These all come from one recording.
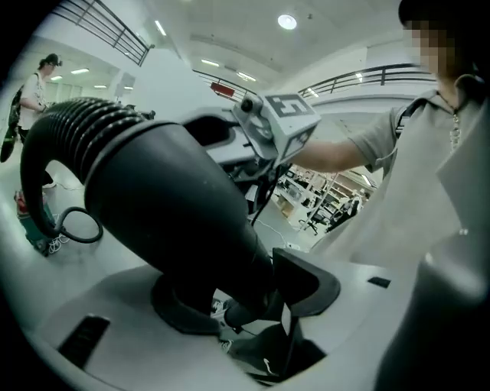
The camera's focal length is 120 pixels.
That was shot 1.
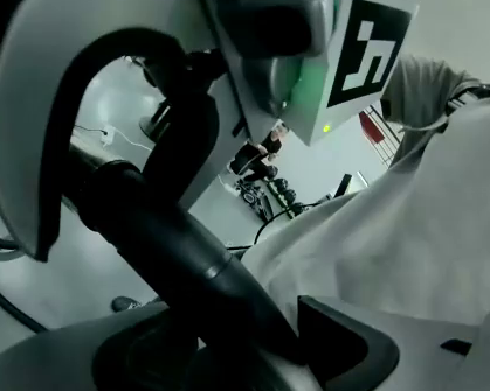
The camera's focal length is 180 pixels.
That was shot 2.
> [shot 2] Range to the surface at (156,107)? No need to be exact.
229 cm.
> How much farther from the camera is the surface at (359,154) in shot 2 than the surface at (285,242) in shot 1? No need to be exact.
182 cm.
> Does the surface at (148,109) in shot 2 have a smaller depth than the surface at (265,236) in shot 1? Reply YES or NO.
NO.
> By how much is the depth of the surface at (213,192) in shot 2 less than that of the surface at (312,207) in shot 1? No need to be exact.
50 cm.
